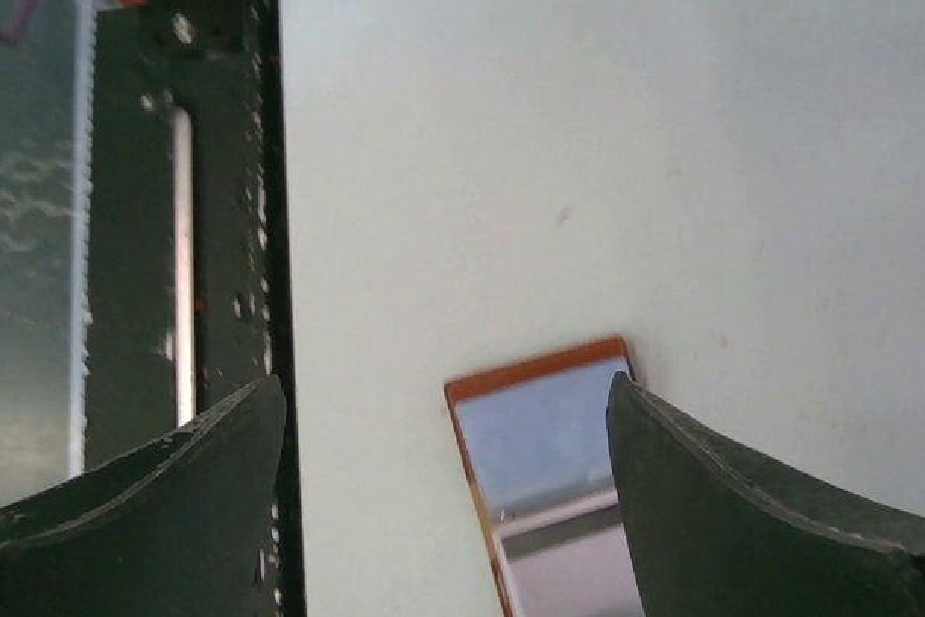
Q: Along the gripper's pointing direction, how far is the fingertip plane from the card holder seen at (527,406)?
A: 10.5 cm
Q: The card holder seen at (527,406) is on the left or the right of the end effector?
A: right
